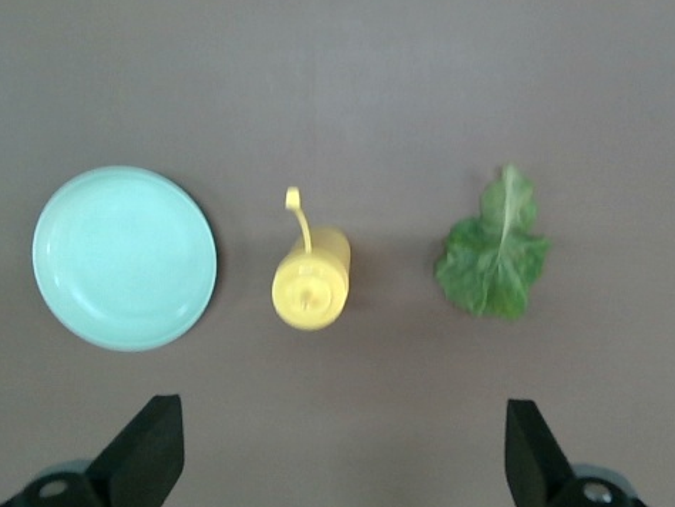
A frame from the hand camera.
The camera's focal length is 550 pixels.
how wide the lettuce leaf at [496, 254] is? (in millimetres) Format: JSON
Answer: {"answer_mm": 107}
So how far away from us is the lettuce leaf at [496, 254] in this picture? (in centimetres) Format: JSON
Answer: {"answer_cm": 60.1}
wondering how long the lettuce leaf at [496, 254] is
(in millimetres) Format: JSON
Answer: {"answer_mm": 162}
